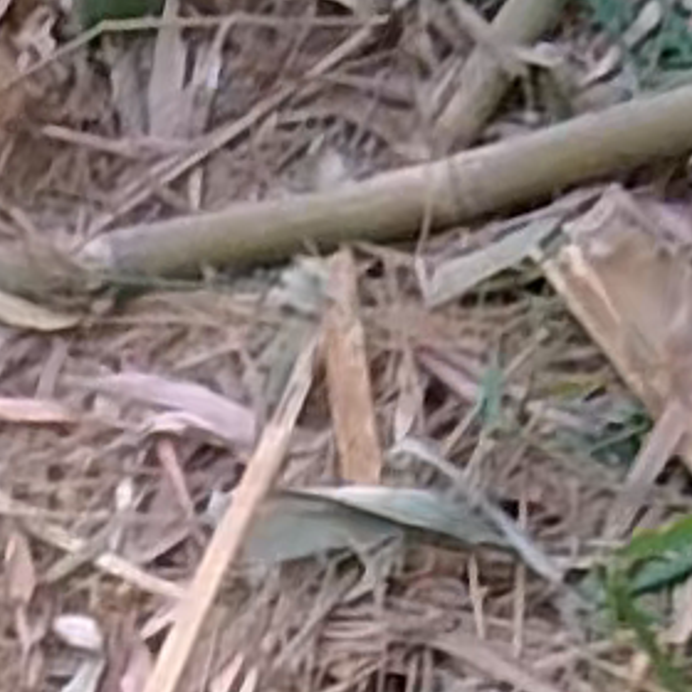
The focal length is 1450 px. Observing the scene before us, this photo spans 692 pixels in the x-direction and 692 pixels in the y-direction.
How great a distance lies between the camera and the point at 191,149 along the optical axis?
4.995ft

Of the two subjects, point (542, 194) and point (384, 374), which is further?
point (542, 194)

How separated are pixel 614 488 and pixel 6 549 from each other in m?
0.485

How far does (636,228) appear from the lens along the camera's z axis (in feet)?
4.394

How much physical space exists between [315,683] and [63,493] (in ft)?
1.014

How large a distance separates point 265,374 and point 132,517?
0.555ft

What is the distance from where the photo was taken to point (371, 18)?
1.543m

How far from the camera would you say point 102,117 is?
153.5cm

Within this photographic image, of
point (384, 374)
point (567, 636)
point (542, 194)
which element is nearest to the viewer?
point (567, 636)

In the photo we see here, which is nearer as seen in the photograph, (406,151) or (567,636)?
(567,636)

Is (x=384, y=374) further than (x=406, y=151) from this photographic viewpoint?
No

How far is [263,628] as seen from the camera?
1.077 m

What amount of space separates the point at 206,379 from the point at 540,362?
0.292 meters

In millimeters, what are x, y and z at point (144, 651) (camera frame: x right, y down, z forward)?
(-152, 230, 1080)

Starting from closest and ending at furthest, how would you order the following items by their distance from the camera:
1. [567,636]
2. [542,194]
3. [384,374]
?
[567,636] < [384,374] < [542,194]

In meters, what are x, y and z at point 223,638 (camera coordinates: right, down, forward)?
(-0.093, 0.223, 1.091)

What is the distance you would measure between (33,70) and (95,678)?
2.284 ft

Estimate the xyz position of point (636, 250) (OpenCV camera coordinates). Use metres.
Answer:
(0.262, -0.085, 1.320)

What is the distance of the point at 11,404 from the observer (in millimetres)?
1321

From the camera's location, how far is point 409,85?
150.2 centimetres

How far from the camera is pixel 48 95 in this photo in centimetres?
151.0

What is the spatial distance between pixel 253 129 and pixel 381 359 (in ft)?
1.240

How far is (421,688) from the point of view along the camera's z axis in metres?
1.054
